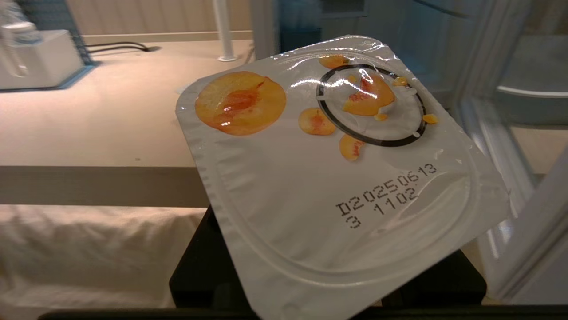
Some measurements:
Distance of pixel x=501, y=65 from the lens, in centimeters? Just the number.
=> 41.1
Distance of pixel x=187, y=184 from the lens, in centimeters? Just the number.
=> 47.3
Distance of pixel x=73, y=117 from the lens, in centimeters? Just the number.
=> 58.5
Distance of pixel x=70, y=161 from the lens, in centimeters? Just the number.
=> 46.5
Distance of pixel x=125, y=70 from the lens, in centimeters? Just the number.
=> 79.0
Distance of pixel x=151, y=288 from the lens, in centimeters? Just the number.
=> 78.1
